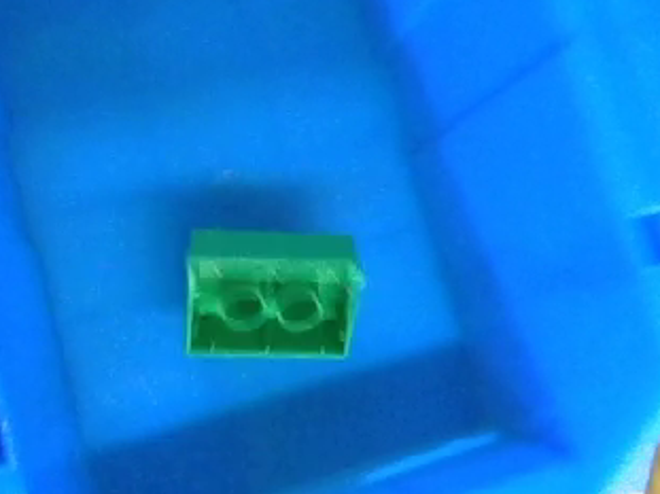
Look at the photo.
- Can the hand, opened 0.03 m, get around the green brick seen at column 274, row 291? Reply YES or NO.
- NO
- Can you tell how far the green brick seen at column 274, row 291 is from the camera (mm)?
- The depth is 240 mm.
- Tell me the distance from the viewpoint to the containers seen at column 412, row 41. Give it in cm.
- Around 26.7 cm.
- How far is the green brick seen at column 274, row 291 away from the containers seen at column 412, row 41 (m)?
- 0.091 m or so.
